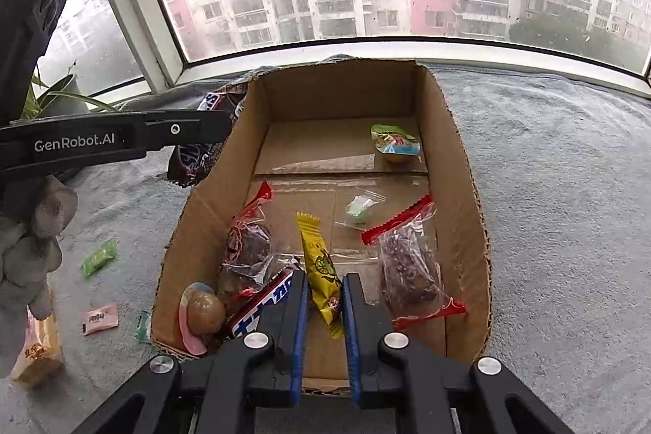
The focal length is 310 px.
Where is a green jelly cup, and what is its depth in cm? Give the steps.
Location: (395, 143)
Edge pixels: (370, 128), (416, 158)
Size in pixels = √((416 - 370)² + (158 - 128)²) = 55 px
Physical size ≈ 4.5 cm
Depth = focal length · physical size / size in pixels = 310 · 4.5 / 55 = 25.4 cm
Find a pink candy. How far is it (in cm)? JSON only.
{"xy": [100, 318], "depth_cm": 20.4}
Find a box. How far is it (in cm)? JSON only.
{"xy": [460, 168], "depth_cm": 17.6}
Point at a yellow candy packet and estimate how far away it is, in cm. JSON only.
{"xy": [321, 273], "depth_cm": 11.8}
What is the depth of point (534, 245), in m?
0.193
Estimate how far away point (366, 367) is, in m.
0.069
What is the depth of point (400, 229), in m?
0.174
